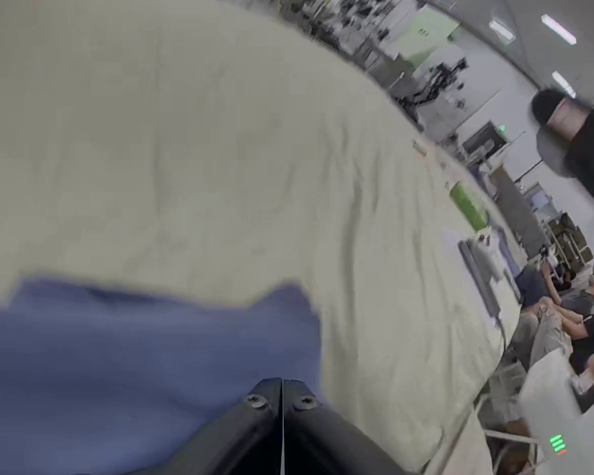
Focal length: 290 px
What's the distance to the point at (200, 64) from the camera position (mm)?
The point at (200, 64) sits about 319 mm away.
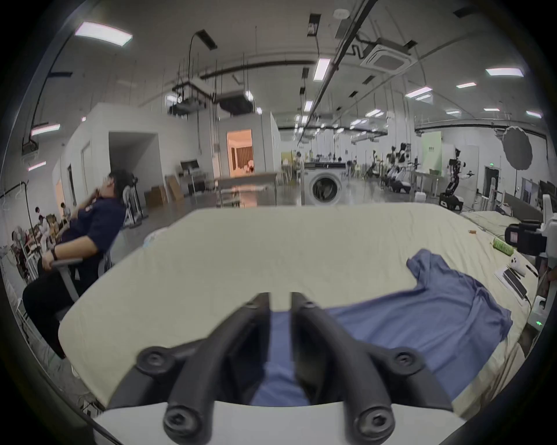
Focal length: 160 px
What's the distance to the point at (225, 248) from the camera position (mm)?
The point at (225, 248) sits about 567 mm away.
